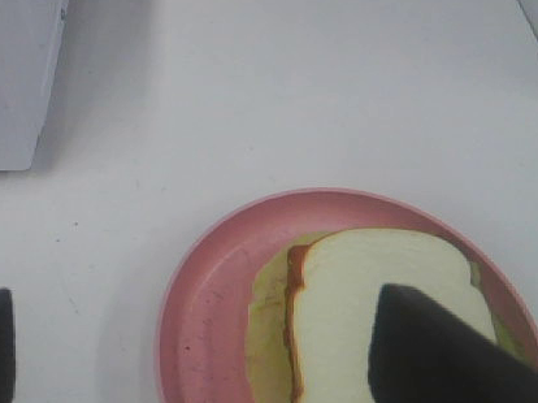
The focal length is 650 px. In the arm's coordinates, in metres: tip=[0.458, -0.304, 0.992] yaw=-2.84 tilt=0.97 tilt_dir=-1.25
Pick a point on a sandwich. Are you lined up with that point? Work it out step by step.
Sandwich: pixel (350, 347)
Where the gripper would land if lowered vertically: below the image
Error right in the image ≈ 0.080 m
Error up in the image ≈ 0.068 m
Image right, in the arm's axes = (cos(yaw), sin(yaw)) = (cos(-2.84), sin(-2.84)) = (-0.955, -0.297)
Image up, in the arm's axes = (-sin(yaw), cos(yaw)) = (0.297, -0.955)
Move = error right · image right + error up · image up = 0.080 · (-0.955, -0.297) + 0.068 · (0.297, -0.955) = (-0.056, -0.089) m
Goal = tip + move = (0.458, -0.304) + (-0.056, -0.089) = (0.402, -0.393) m
Length of the move = √((-0.056)² + (-0.089)²) = 0.105 m
Lined up (within 0.02 m)? 0.105 ≥ 0.02, so no
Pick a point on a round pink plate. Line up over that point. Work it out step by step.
Round pink plate: pixel (205, 358)
Where the gripper would land if lowered vertically: below the image
Error right in the image ≈ 0.008 m
Error up in the image ≈ 0.079 m
Image right, in the arm's axes = (cos(yaw), sin(yaw)) = (cos(-2.84), sin(-2.84)) = (-0.955, -0.297)
Image up, in the arm's axes = (-sin(yaw), cos(yaw)) = (0.297, -0.955)
Move = error right · image right + error up · image up = 0.008 · (-0.955, -0.297) + 0.079 · (0.297, -0.955) = (0.016, -0.078) m
Goal = tip + move = (0.458, -0.304) + (0.016, -0.078) = (0.474, -0.382) m
Length of the move = √(0.016² + (-0.078)²) = 0.080 m
Lined up to begin with (within 0.02 m)? 0.080 ≥ 0.02, so no
